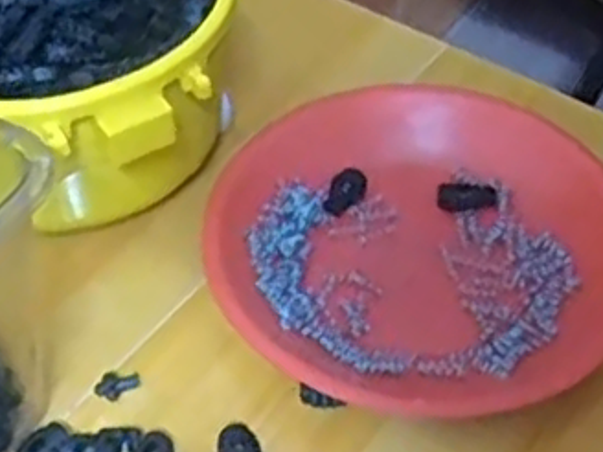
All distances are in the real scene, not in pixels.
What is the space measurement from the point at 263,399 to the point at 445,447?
0.261ft

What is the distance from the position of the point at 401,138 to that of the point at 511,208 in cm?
6.7

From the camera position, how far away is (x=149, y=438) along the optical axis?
438mm

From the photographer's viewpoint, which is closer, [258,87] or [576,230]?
[576,230]

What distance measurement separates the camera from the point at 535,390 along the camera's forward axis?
0.442m

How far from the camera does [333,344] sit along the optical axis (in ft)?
1.534

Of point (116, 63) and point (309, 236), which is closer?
point (116, 63)

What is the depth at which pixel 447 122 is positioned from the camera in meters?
0.545

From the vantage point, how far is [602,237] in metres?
0.498

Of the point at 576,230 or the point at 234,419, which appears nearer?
the point at 234,419

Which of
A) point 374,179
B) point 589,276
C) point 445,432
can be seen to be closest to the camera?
point 445,432

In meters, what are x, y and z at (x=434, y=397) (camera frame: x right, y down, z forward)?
(0.055, 0.070, 0.434)

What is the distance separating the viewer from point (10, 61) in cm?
44.1

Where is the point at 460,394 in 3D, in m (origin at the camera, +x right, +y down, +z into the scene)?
(0.066, 0.069, 0.437)

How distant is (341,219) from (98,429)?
6.04 inches

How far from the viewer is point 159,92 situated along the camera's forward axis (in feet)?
1.474

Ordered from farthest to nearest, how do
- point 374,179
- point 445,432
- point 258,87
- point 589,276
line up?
point 258,87 > point 374,179 > point 589,276 > point 445,432

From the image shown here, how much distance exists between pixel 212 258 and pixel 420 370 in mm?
105

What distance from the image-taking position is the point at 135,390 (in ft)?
1.511

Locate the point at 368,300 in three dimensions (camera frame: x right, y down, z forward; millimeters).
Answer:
(31, 34, 486)

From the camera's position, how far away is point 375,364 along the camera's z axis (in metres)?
0.460

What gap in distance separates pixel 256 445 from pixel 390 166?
16.8 cm

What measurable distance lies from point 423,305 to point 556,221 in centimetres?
8.5
